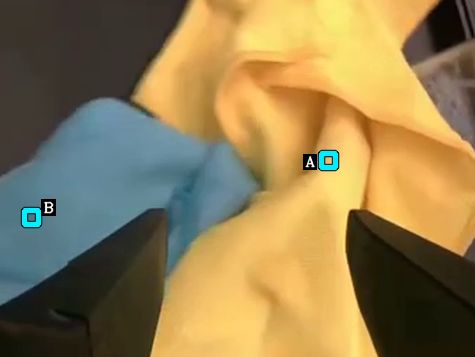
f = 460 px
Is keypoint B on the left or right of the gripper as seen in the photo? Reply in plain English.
Hmm, left.
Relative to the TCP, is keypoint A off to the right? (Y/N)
Y
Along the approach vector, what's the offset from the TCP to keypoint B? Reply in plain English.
That'd be 51 mm.
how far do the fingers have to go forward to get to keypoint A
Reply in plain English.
Keypoint A is 77 mm ahead.
